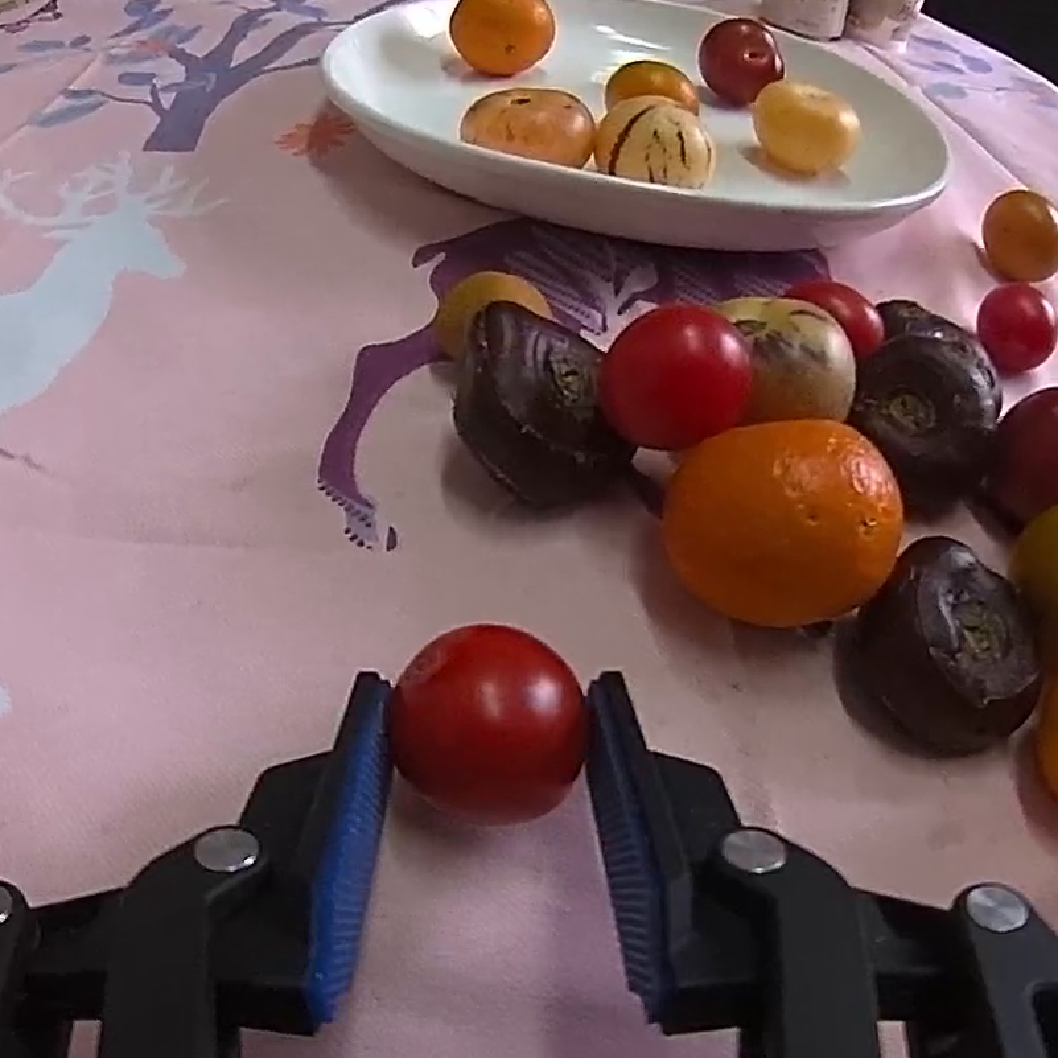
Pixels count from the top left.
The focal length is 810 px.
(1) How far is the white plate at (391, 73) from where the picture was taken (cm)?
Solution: 31.0 cm
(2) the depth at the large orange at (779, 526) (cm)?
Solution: 13.0 cm
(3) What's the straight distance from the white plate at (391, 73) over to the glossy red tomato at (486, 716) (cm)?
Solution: 29.7 cm
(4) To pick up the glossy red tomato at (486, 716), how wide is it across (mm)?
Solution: 27 mm
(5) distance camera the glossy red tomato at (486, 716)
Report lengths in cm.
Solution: 10.3 cm
